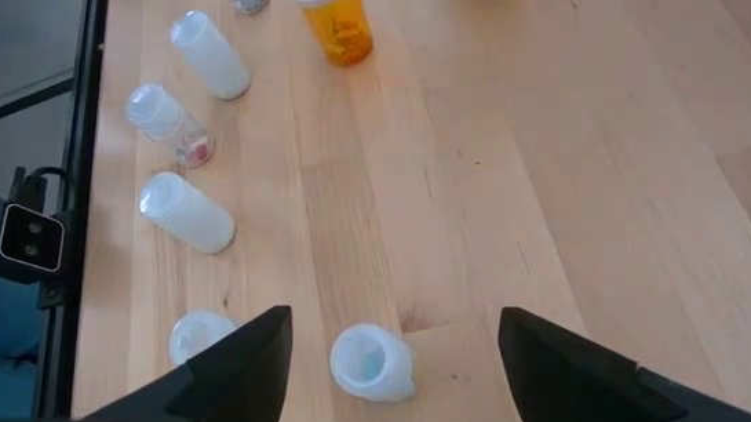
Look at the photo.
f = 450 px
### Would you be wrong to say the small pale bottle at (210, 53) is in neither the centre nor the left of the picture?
Yes.

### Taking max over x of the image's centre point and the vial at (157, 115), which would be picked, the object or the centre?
The centre.

